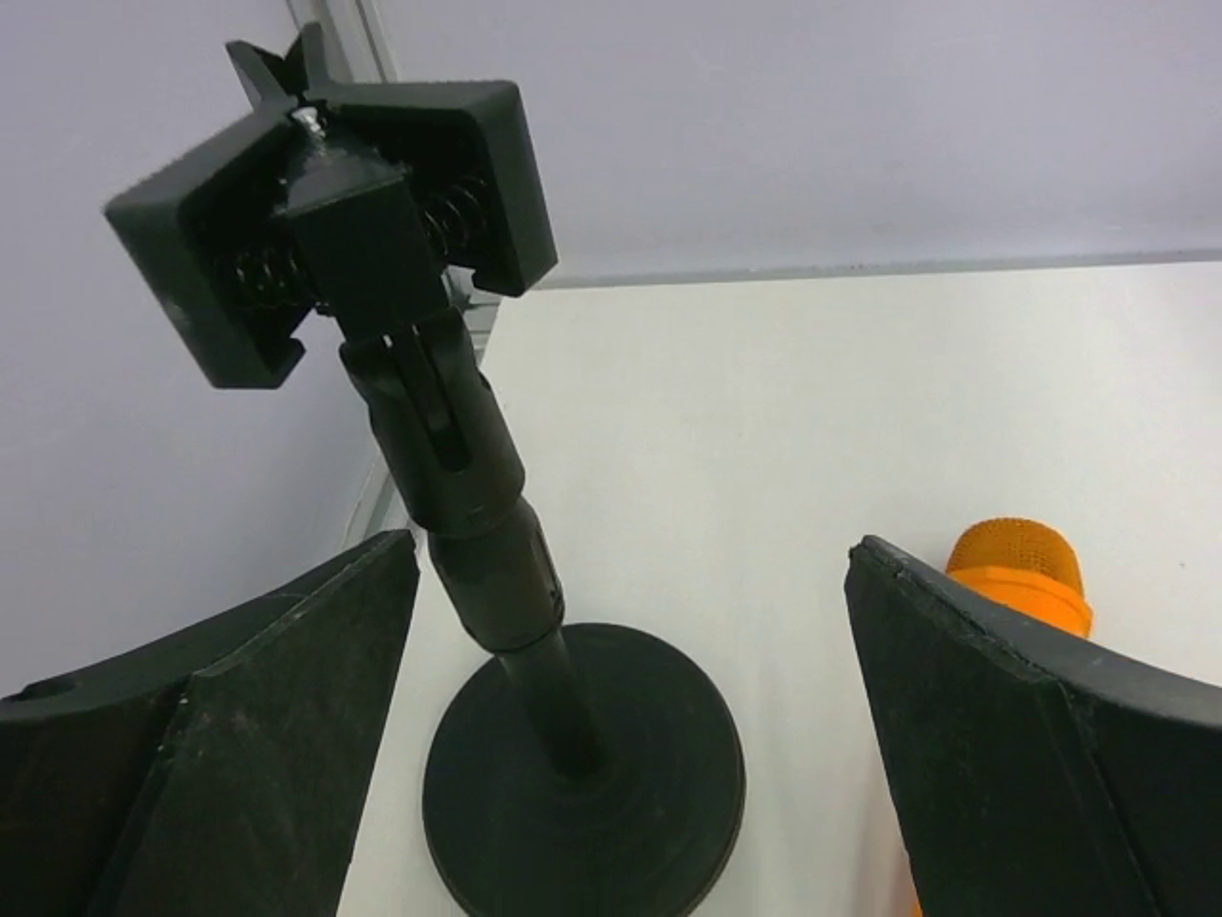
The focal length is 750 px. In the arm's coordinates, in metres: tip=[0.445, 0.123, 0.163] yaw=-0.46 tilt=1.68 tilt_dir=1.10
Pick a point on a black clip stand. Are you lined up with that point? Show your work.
Black clip stand: at (587, 782)
Going straight down, the gripper lands at: (625, 555)
Gap right in the picture ≈ -0.029 m
Gap up in the picture ≈ 0.008 m, ignoring height (the point only appears below the landing spot because of the viewpoint)
Picture right, in the arm's axes = (cos(yaw), sin(yaw)) = (cos(-0.46), sin(-0.46)) = (0.896, -0.444)
Picture up, in the arm's axes = (-sin(yaw), cos(yaw)) = (0.444, 0.896)
Move = gap right × picture right + gap up × picture up = -0.029 × (0.896, -0.444) + 0.008 × (0.444, 0.896) = (-0.022, 0.020) m
Target = tip + move = (0.445, 0.123) + (-0.022, 0.020) = (0.423, 0.143) m
Distance to move = √((-0.022)² + 0.020²) = 0.030 m
Lined up (within 0.02 m)? 0.030 ≥ 0.02, so no
